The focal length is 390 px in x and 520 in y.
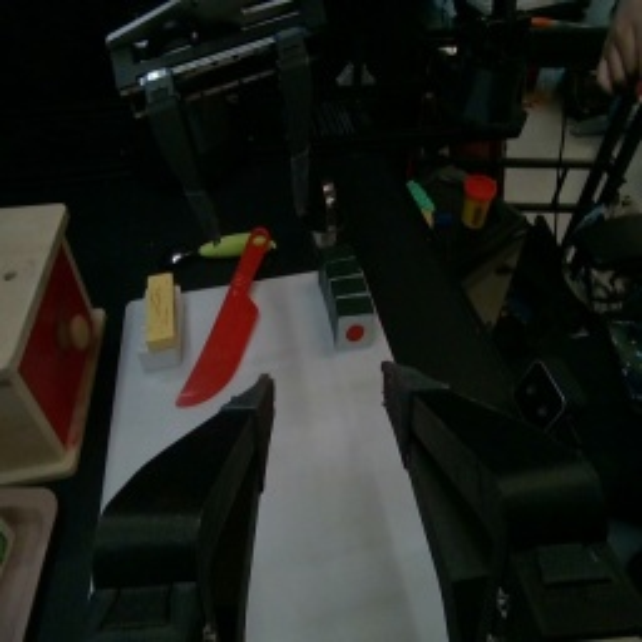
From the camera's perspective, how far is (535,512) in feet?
0.234

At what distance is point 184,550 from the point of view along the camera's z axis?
2.70 inches

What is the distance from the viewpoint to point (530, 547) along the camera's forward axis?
0.235 ft

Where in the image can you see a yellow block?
[164, 312]

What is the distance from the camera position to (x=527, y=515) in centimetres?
7.1

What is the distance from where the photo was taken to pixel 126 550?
69 mm

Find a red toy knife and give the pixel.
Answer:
(226,327)
